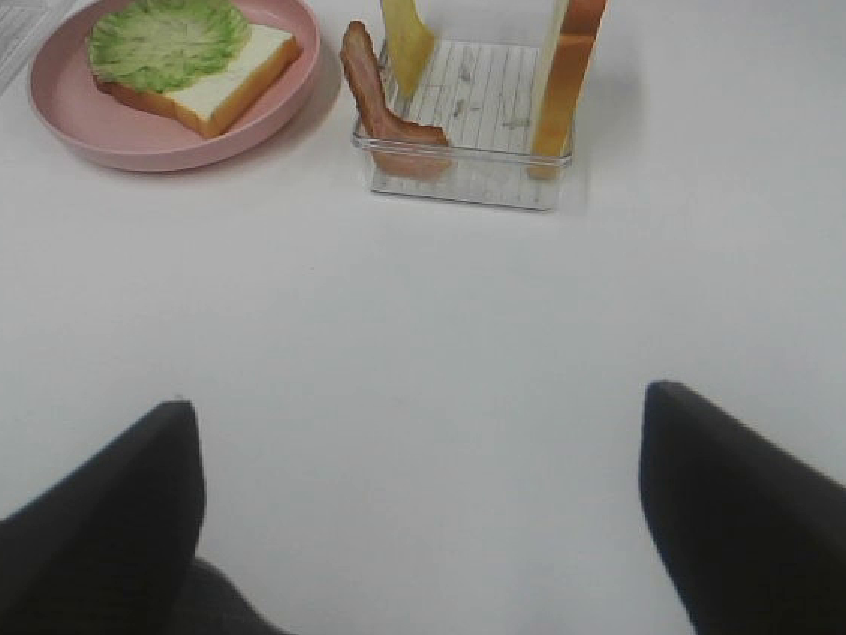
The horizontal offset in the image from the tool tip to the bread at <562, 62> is 9 cm right.
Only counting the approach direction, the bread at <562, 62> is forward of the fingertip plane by 32 cm.
